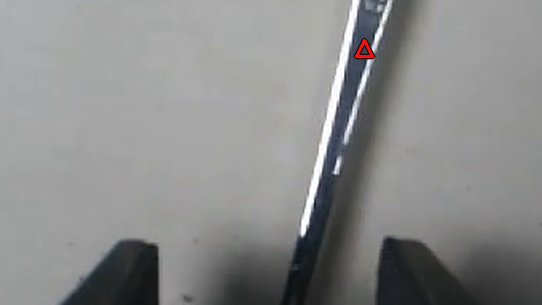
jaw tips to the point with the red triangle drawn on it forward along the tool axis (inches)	1.2
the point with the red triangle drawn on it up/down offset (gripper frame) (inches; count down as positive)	-1.2
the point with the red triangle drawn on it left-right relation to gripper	right
